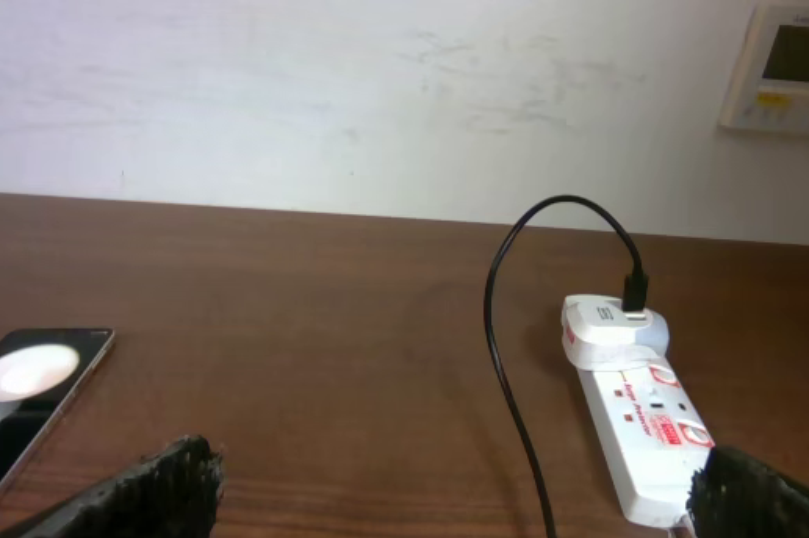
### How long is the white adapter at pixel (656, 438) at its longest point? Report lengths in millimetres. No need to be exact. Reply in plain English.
Roughly 151 mm.

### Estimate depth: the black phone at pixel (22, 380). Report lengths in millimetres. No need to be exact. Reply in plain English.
Approximately 323 mm.

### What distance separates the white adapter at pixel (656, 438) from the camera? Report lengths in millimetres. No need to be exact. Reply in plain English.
That's 300 mm.

